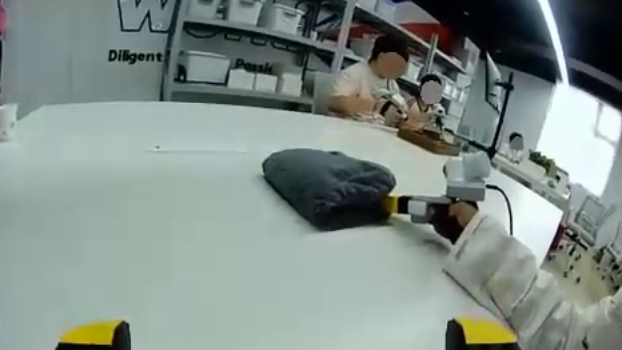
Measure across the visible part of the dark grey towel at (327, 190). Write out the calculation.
Real span ≈ 18.7 cm
Edge pixels: (270, 183), (384, 197)
Span in the image = √((384 - 270)² + (197 - 183)²) = 115 px
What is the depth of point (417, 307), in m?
0.28
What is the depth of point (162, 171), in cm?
44.6
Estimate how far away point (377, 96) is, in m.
1.58
